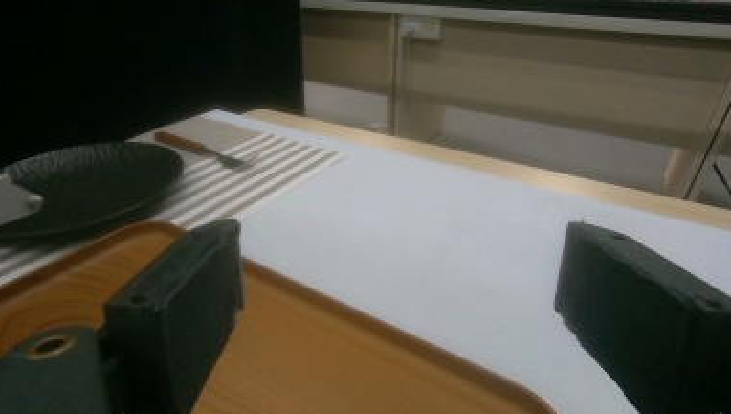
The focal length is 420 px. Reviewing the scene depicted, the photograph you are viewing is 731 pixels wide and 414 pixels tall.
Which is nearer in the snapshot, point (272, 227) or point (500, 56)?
point (272, 227)

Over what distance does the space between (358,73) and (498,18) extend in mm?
620

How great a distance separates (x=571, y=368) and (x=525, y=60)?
1453 millimetres

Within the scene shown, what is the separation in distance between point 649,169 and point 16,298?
248.9 centimetres

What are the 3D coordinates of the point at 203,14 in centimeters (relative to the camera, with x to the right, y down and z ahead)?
(-30.7, -36.5, 78.6)

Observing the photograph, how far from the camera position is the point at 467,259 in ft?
1.180

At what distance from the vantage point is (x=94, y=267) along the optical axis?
33.7 centimetres

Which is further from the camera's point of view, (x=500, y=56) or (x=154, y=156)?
(x=500, y=56)

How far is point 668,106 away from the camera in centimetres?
138.1

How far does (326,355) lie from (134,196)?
0.296m

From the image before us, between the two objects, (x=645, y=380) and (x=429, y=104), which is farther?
(x=429, y=104)

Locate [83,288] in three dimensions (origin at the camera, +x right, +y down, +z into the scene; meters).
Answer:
(-0.218, 0.063, 0.315)

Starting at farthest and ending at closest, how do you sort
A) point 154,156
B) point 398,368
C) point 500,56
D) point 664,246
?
point 500,56 > point 154,156 > point 664,246 > point 398,368

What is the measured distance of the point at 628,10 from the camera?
1.297 m

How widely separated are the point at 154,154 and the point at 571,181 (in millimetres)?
505

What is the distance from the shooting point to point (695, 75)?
51.86 inches

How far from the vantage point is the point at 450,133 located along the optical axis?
2220 mm

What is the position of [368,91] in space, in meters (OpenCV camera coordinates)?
(0.013, -0.514, 1.856)

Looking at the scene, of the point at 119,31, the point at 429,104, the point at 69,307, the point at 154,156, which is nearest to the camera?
the point at 69,307

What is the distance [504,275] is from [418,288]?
0.248ft

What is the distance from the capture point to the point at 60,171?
0.476 m

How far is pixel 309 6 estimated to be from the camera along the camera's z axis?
1778 mm

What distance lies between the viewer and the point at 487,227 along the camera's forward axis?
1.321 feet
